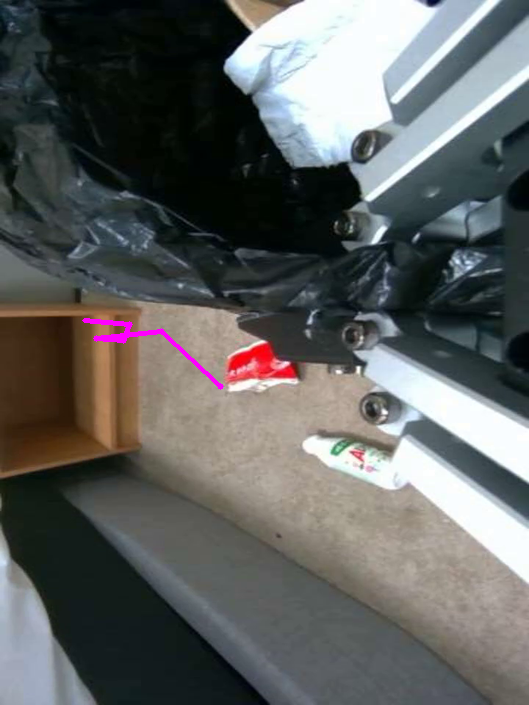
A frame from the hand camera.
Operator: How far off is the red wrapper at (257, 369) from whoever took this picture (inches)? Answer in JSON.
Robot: {"estimate_in": 24.8}
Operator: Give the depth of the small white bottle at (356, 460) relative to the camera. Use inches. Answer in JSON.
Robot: {"estimate_in": 20.1}
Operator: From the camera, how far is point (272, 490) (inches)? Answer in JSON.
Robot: {"estimate_in": 27.2}
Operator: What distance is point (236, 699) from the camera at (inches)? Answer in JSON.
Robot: {"estimate_in": 17.2}
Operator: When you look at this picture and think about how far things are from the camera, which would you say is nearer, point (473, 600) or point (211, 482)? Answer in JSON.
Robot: {"estimate": "point (473, 600)"}
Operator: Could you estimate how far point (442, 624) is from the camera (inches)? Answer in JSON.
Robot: {"estimate_in": 19.8}
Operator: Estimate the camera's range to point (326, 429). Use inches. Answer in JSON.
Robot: {"estimate_in": 23.7}
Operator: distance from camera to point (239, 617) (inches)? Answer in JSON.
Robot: {"estimate_in": 20.5}
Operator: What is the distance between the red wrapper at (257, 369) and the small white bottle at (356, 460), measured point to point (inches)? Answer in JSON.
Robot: {"estimate_in": 8.1}
